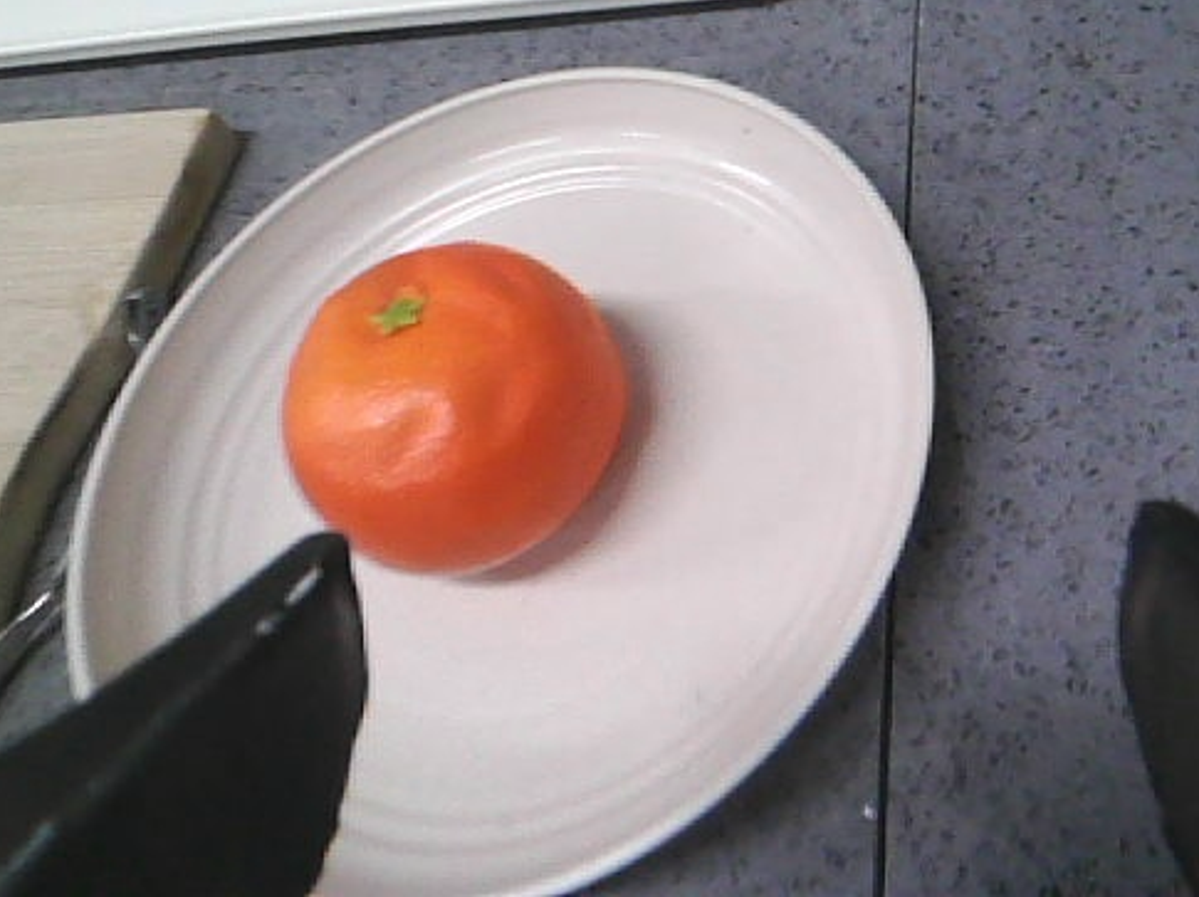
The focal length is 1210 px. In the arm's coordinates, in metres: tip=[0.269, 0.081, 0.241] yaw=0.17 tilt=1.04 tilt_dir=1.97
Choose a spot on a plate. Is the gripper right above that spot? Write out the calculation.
Plate: at (572, 698)
Spot straight below the gripper: (1027, 856)
Error right in the picture ~ -0.085 m
Error up in the picture ~ 0.036 m
Picture right, in the arm's axes = (cos(yaw), sin(yaw)) = (cos(0.17), sin(0.17)) = (0.986, 0.169)
Picture up, in the arm's axes = (-sin(yaw), cos(yaw)) = (-0.169, 0.986)
Move = error right * picture right + error up * picture up = -0.085 * (0.986, 0.169) + 0.036 * (-0.169, 0.986) = (-0.090, 0.021) m
Target = tip + move = (0.269, 0.081) + (-0.090, 0.021) = (0.179, 0.102) m
Distance to move = sqrt((-0.090)**2 + 0.021**2) = 0.092 m
Lined up (within 0.02 m)? 0.092 >= 0.02, so no
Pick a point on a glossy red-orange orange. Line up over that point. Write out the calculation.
Glossy red-orange orange: at (456, 396)
Spot straight below the gripper: (1027, 856)
Error right in the picture ~ -0.084 m
Error up in the picture ~ 0.078 m
Picture right, in the arm's axes = (cos(yaw), sin(yaw)) = (cos(0.17), sin(0.17)) = (0.986, 0.169)
Picture up, in the arm's axes = (-sin(yaw), cos(yaw)) = (-0.169, 0.986)
Move = error right * picture right + error up * picture up = -0.084 * (0.986, 0.169) + 0.078 * (-0.169, 0.986) = (-0.096, 0.063) m
Target = tip + move = (0.269, 0.081) + (-0.096, 0.063) = (0.173, 0.144) m
Distance to move = sqrt((-0.096)**2 + 0.063**2) = 0.115 m
Lined up before the move (within 0.02 m)? 0.115 >= 0.02, so no
